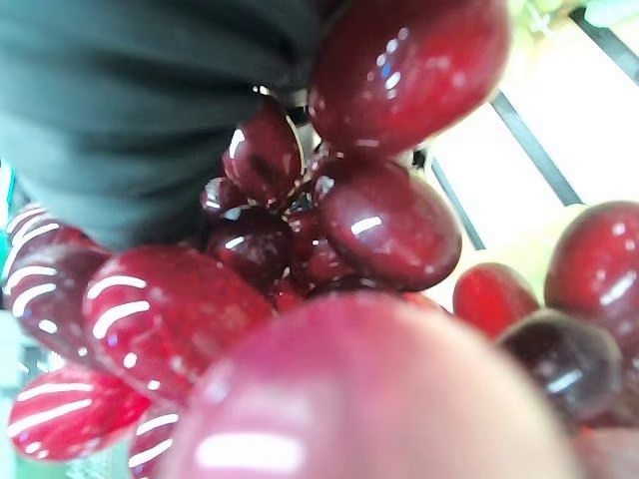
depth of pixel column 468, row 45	2in
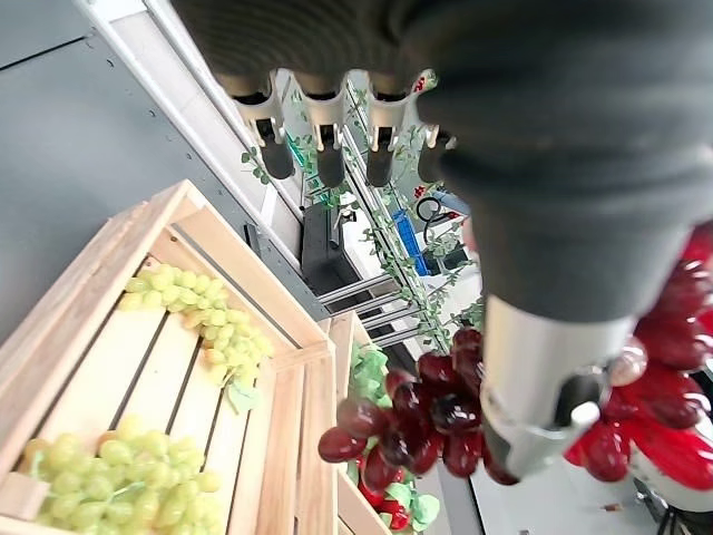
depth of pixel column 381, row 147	7in
